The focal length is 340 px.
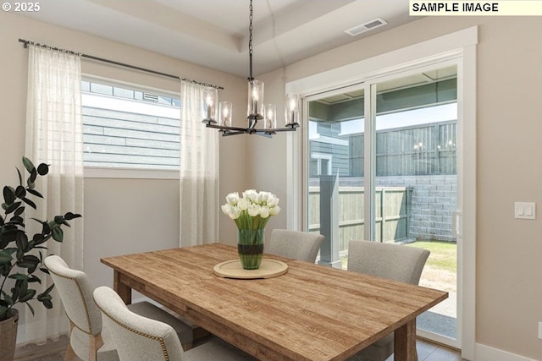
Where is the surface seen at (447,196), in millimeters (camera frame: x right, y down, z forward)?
(1414, 129, 2717)

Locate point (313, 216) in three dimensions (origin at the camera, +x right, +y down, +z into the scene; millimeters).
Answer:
(478, 398, 3793)

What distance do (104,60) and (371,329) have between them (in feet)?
10.4

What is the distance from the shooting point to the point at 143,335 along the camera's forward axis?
0.97 metres

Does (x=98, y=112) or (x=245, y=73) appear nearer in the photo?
(x=98, y=112)

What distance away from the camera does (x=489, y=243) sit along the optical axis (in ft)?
7.91

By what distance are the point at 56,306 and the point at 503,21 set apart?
4.06 meters

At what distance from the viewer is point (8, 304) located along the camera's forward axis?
2.30 meters

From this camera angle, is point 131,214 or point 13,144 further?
point 131,214

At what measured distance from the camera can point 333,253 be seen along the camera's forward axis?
356 cm

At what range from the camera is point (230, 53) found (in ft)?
11.5

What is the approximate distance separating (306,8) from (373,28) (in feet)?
2.00

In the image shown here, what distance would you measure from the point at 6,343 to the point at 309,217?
2791 mm

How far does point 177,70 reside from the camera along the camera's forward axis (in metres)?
3.68

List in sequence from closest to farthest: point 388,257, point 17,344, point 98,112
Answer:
point 388,257 → point 17,344 → point 98,112

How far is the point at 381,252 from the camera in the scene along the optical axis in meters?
2.16

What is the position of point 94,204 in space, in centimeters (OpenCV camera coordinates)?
(-163, 22, 313)

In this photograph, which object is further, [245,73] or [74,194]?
[245,73]

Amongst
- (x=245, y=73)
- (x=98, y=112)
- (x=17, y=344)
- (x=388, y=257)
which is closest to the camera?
(x=388, y=257)

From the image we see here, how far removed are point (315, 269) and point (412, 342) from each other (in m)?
0.67

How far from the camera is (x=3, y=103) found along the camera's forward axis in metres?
2.69

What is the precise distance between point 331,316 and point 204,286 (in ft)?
2.26

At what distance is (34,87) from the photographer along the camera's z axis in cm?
275
